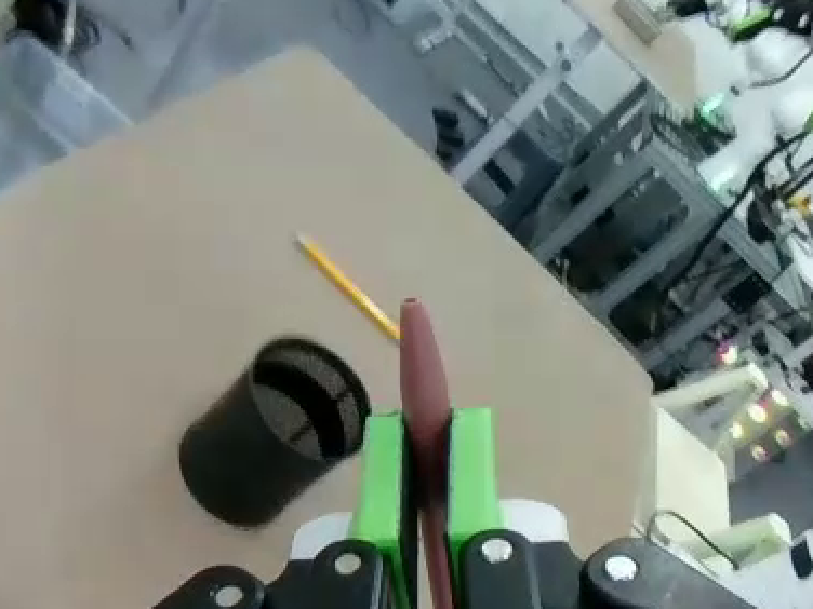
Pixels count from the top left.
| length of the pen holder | 0.127 metres |
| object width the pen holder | 0.073 metres |
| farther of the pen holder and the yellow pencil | The yellow pencil |
